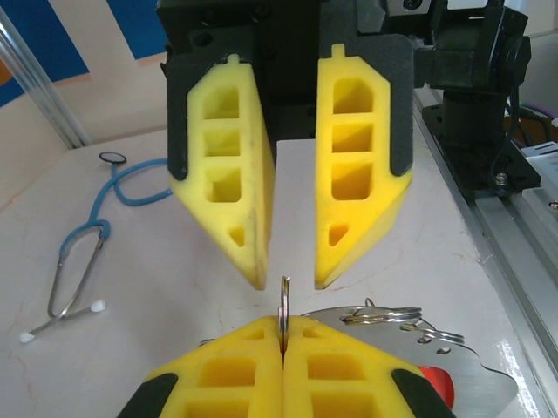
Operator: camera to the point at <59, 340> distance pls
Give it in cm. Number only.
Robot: 33.3
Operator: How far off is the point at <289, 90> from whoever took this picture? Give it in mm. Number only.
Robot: 134
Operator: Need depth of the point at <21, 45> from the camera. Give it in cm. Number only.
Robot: 69.1
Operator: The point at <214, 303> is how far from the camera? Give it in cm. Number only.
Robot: 32.0
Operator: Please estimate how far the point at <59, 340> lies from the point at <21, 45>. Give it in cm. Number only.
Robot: 66.1
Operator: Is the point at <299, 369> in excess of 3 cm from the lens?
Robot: yes
